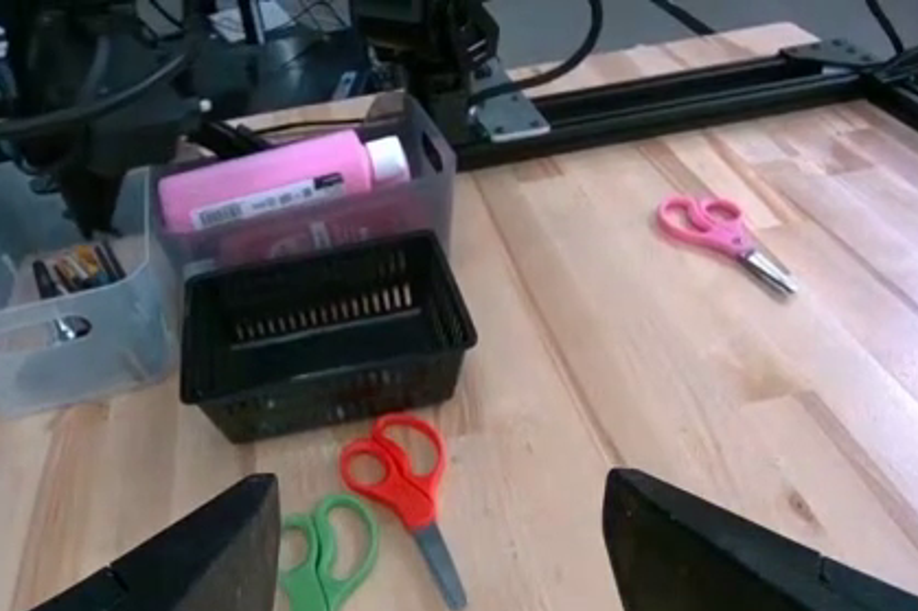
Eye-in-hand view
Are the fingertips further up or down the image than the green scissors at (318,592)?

Up

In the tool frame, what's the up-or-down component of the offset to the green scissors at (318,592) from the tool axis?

Down by 14.8 cm

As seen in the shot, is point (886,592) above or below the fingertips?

Below

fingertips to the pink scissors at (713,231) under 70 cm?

Yes

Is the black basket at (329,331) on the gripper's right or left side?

Left

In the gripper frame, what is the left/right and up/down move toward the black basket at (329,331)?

Left by 5.1 cm, down by 7.3 cm

